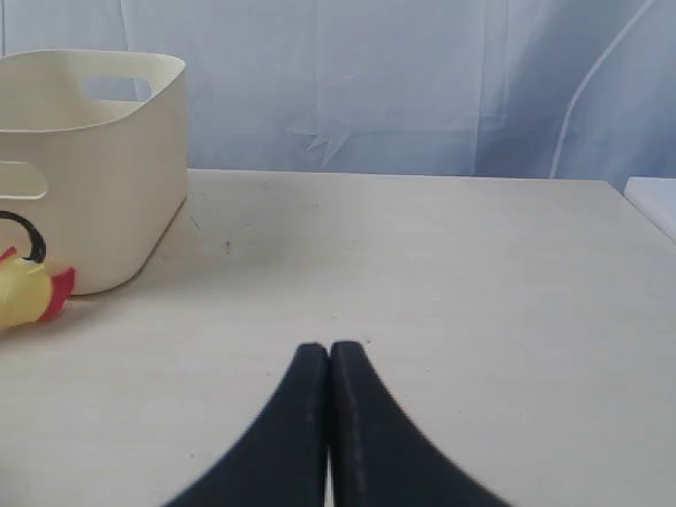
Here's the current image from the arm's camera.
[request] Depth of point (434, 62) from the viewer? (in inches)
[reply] That's 29.2 in.
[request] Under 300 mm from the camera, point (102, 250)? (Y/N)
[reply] N
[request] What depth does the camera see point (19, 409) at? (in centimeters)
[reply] Approximately 36.2 cm.
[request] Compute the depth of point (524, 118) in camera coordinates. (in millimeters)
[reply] 783 mm or so.
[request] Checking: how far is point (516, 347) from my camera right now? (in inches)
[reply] It's 17.2 in away.
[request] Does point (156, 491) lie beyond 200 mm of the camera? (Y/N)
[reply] Y
